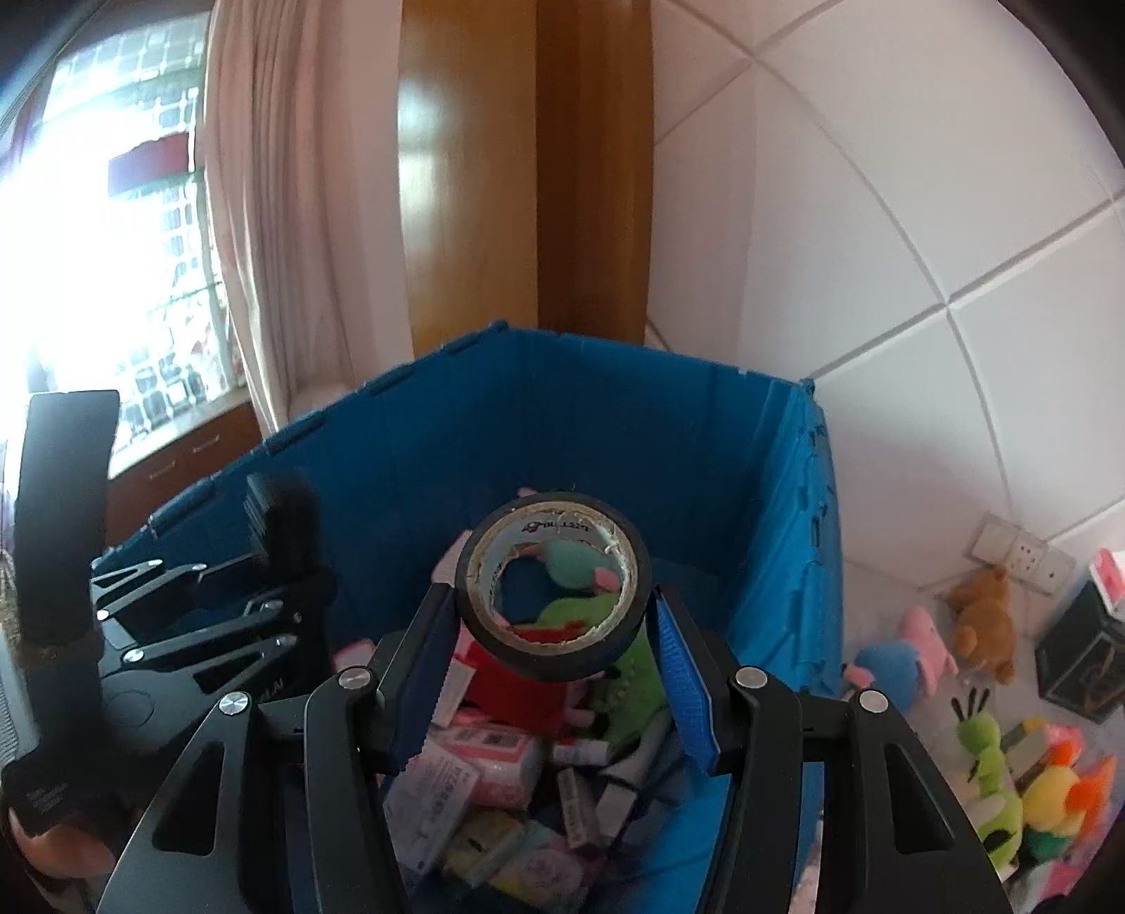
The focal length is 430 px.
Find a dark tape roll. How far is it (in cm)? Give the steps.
Location: (548, 515)
Opposite edges: (496, 657), (614, 509)
Span in pixels = sqrt((614 - 496)^2 + (657 - 509)^2) = 189 px
Actual span ≈ 5.5 cm
Distance = focal length * actual span / span in pixels = 430 * 5.5 / 189 = 12.5 cm
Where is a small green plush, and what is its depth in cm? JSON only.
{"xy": [634, 696], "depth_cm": 38.2}
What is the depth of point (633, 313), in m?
0.547
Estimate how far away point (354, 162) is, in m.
0.828
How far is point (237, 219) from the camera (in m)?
0.673
